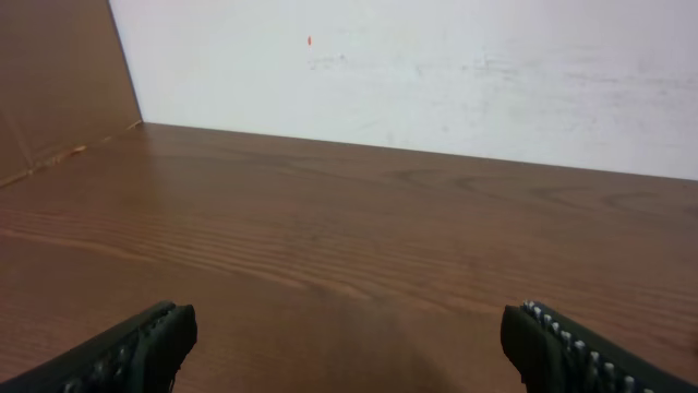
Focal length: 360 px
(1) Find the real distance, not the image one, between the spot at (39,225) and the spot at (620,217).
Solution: About 70.9 cm apart.
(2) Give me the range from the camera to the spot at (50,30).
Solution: Close to 50.8 cm.
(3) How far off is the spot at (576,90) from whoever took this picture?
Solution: Estimated at 51.9 cm.
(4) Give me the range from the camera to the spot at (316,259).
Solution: I'd say 36.9 cm.
